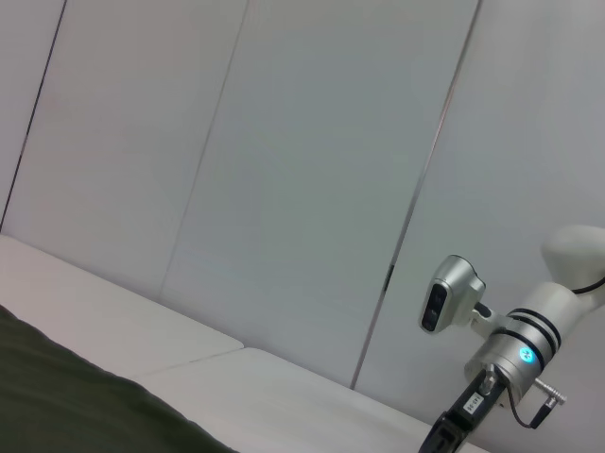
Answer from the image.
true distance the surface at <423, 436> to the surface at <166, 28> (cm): 75.8
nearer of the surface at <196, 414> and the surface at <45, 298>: surface at <196, 414>
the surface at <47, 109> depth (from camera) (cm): 106.5
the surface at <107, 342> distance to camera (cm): 72.2
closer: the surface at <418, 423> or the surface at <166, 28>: surface at <418, 423>
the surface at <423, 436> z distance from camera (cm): 75.2
